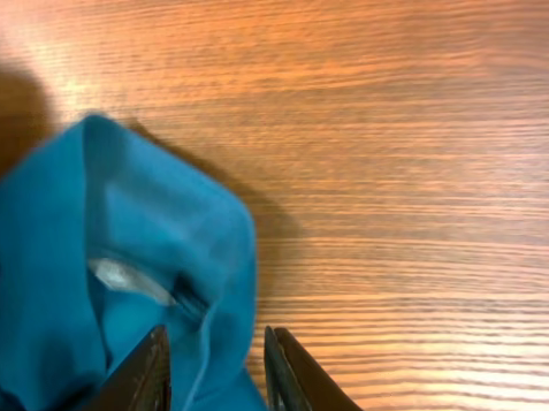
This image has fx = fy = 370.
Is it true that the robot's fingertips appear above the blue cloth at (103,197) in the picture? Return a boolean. False
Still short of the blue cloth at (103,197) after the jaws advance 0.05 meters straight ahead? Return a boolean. True
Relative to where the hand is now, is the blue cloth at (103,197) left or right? Left
